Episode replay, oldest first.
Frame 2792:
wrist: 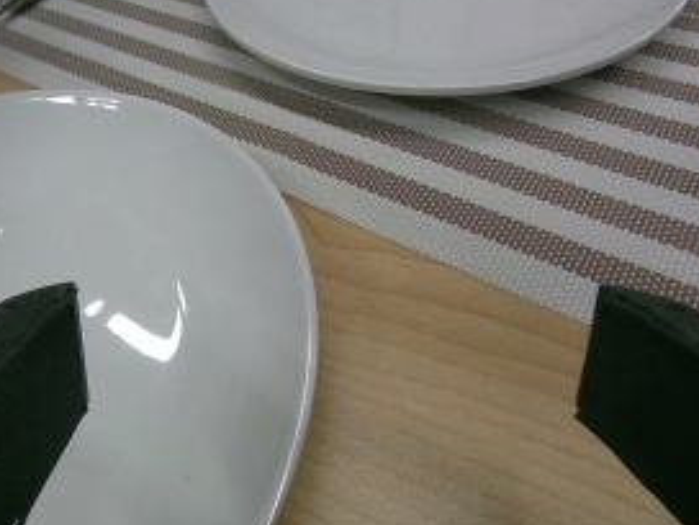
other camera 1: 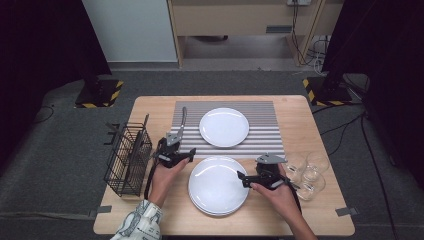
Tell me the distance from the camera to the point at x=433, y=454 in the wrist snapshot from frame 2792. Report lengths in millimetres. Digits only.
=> 136
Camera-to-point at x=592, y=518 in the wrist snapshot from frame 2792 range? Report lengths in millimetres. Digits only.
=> 127
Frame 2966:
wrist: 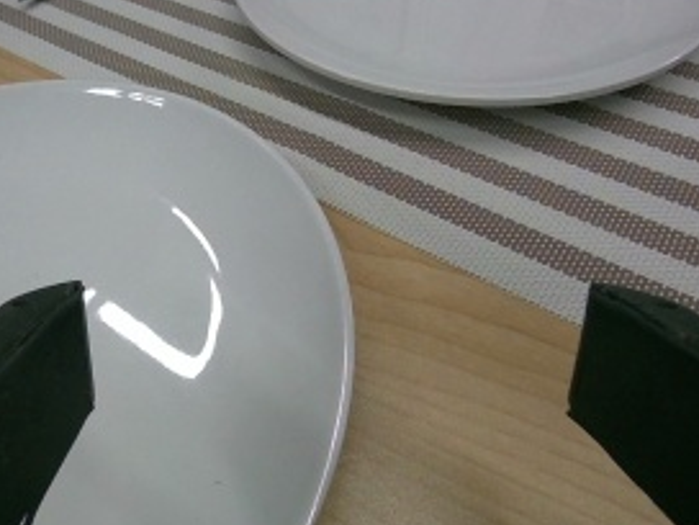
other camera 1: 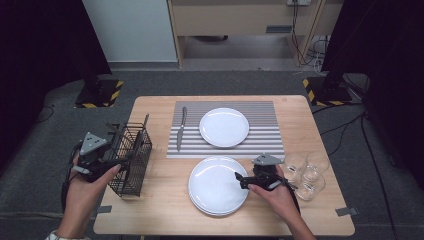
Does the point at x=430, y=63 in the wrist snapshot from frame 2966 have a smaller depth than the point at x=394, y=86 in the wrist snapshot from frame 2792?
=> no
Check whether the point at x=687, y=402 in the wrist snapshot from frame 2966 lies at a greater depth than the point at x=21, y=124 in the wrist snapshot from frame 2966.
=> no
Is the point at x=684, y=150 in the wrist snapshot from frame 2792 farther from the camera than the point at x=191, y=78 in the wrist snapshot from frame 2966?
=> no
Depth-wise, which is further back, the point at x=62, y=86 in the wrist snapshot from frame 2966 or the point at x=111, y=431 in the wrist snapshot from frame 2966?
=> point at x=62, y=86 in the wrist snapshot from frame 2966
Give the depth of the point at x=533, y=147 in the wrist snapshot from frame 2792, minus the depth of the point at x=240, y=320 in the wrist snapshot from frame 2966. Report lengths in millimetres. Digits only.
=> 51
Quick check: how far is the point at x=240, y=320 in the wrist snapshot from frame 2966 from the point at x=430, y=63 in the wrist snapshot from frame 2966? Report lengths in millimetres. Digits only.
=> 134
